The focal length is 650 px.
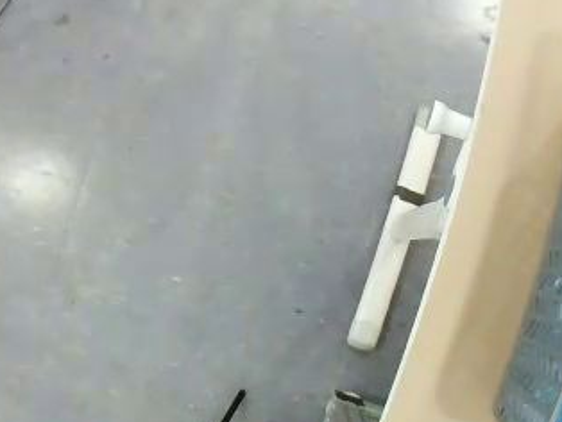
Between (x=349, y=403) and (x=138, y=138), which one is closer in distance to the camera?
(x=349, y=403)

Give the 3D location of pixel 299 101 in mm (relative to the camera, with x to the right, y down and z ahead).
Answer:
(43, -234, 1366)

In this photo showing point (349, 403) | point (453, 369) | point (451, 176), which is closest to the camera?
point (453, 369)

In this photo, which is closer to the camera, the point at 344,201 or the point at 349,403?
the point at 349,403

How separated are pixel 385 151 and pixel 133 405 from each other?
0.772 metres

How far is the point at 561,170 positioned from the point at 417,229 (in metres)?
0.582

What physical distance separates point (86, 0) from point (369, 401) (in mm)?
1089

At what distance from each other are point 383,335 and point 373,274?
0.138 metres

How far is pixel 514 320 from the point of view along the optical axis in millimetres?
477

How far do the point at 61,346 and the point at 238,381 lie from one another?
0.403m

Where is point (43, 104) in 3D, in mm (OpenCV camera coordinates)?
(-526, -249, 1382)

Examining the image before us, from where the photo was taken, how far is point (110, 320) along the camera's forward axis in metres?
1.353

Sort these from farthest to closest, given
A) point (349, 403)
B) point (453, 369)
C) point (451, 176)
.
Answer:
point (451, 176), point (349, 403), point (453, 369)

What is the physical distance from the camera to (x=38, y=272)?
136.3 centimetres

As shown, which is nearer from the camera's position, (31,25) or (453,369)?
(453,369)

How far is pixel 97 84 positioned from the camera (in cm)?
138.0

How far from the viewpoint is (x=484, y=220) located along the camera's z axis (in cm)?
48.0

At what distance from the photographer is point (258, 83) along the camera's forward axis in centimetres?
137.1

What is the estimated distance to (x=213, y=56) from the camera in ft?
4.514

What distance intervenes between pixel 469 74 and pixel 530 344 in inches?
40.48

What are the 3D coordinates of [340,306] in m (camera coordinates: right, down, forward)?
(0.128, 0.197, 1.343)

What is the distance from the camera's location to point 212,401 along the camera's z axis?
4.394 ft

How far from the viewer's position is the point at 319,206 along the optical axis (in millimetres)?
1355
